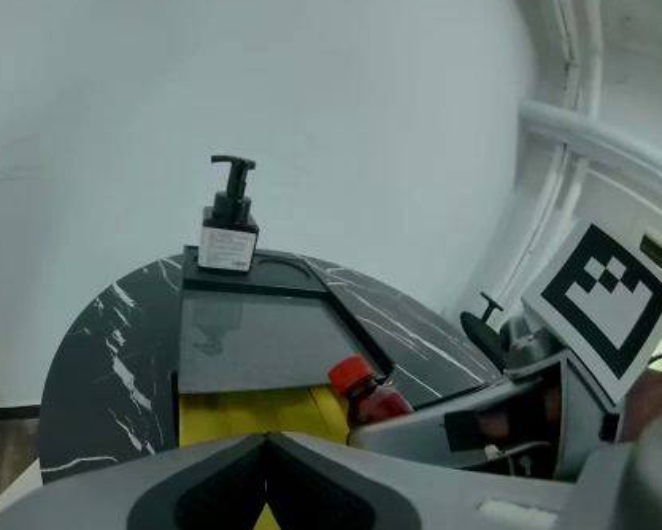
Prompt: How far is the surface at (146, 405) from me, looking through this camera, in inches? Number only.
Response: 6

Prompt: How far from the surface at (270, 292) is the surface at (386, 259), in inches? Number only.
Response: 37

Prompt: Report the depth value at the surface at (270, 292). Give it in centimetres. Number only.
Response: 30

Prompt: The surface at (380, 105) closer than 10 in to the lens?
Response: No.

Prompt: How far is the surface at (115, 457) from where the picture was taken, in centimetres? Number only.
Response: 10

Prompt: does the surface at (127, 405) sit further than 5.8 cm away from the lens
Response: Yes.

